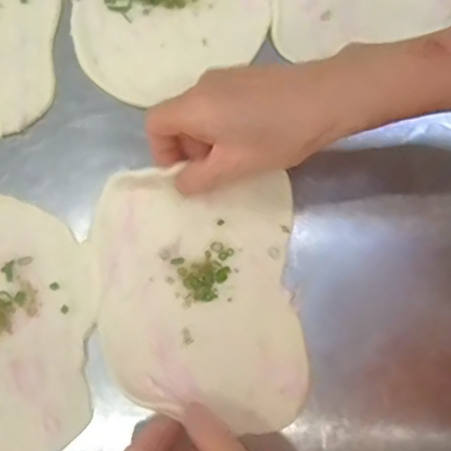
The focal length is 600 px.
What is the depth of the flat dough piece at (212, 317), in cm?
36.6
